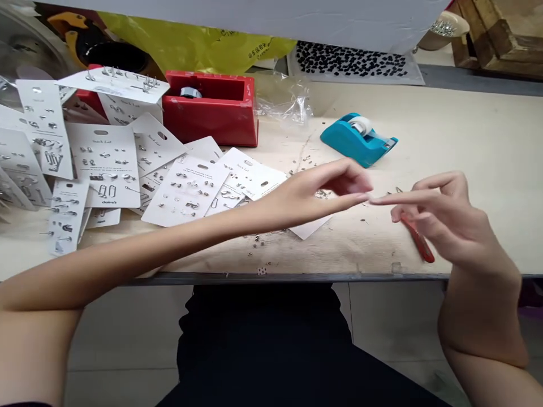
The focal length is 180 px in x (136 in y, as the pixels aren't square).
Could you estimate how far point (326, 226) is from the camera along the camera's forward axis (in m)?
0.278

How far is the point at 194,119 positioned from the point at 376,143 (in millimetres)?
275

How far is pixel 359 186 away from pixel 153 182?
26.0cm

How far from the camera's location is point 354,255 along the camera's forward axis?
0.268 metres

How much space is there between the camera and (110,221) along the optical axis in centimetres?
24.2

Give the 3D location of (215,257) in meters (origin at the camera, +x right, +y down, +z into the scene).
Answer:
(-0.079, 0.102, 0.258)

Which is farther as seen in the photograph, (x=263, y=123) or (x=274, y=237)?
(x=263, y=123)

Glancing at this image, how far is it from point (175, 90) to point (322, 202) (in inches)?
11.09

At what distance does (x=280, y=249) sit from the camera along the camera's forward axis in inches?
10.52

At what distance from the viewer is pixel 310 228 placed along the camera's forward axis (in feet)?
0.878

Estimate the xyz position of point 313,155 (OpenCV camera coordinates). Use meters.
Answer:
(0.075, -0.114, 0.316)

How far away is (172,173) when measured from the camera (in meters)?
0.246

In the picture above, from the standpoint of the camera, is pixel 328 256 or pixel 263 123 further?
pixel 263 123

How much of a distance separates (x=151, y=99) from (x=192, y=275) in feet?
0.918

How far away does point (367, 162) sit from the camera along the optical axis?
0.977 ft

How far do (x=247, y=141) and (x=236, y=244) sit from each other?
0.222 m

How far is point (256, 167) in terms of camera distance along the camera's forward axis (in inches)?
10.69

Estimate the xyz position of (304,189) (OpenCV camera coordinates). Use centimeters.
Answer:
(2.9, -1.6, 15.2)

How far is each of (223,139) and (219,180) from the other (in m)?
0.110

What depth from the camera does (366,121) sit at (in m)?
0.267
